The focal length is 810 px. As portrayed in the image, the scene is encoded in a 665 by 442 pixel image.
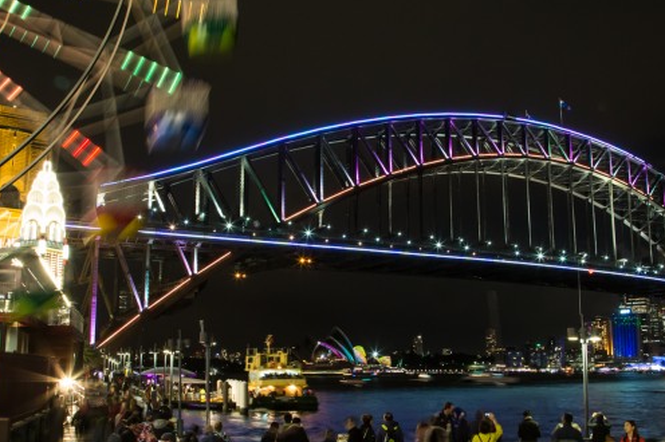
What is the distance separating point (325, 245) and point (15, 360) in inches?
2266

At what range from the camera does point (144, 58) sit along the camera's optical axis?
1779cm

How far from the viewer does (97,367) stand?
249 ft

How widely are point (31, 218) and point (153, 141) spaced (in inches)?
753

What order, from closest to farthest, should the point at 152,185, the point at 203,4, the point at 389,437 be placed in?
the point at 389,437 < the point at 203,4 < the point at 152,185

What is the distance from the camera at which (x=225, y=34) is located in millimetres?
16841

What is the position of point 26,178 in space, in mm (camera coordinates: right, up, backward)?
(-23658, 3235, -62804)

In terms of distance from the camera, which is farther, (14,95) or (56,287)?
(56,287)

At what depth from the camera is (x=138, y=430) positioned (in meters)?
16.6

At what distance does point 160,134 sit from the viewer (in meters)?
16.7

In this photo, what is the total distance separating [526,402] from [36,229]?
174 feet

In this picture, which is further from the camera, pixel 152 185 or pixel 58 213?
pixel 152 185

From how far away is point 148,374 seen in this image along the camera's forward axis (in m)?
72.3

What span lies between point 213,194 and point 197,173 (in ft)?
11.2

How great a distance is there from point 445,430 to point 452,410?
7.73 feet

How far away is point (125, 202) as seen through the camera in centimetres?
6365

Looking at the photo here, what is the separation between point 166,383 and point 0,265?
71.7 feet

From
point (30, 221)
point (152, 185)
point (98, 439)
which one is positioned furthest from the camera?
point (152, 185)

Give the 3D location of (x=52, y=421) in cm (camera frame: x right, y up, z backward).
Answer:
(-1010, -725, -2906)

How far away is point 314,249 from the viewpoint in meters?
77.6

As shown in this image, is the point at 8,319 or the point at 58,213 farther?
the point at 58,213

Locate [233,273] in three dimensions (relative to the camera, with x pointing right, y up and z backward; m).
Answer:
(-9.33, -5.04, -76.49)

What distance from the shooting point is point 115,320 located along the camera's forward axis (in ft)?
191
